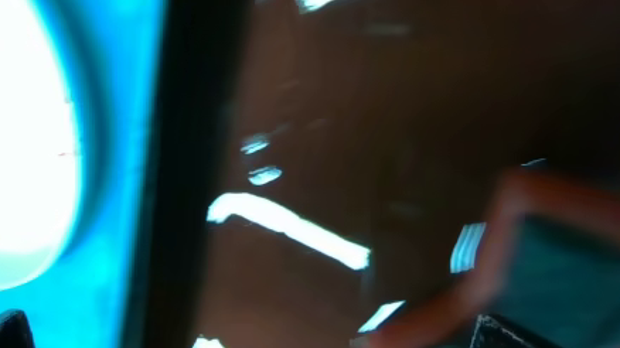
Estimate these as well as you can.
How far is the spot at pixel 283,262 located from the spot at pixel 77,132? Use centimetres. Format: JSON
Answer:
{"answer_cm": 9.6}
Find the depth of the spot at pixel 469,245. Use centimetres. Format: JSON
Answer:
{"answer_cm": 15.3}
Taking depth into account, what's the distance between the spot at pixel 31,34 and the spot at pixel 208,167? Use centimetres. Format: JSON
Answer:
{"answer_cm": 8.4}
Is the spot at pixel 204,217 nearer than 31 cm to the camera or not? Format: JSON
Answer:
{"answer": true}
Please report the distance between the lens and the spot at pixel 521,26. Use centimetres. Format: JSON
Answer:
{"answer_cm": 12.5}
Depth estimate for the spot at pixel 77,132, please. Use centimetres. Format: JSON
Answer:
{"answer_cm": 17.2}
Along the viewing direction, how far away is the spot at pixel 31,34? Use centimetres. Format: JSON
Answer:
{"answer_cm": 15.9}
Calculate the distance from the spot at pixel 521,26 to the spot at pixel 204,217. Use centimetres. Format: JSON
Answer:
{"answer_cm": 12.1}
